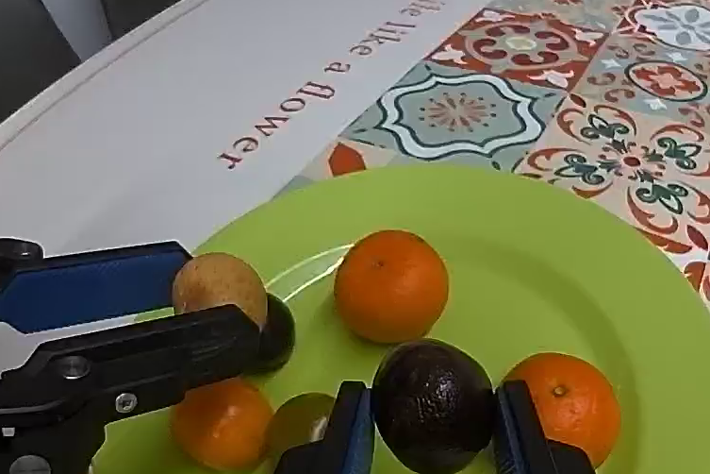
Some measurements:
1. If I drag the orange located at column 389, row 278 straight away from the tan round fruit located at column 212, row 278, which way does it move in the image, left or right?
Right.
2. Suppose a toy car drives from the tan round fruit located at column 212, row 278 straight to the photo's right side. Does it have to cross the middle of the photo?
Yes.
3. If a radar at the camera scanned the scene, which of the dark purple fruit located at column 432, row 397 or the orange located at column 389, row 278 would give the shorter echo delay?
The dark purple fruit.
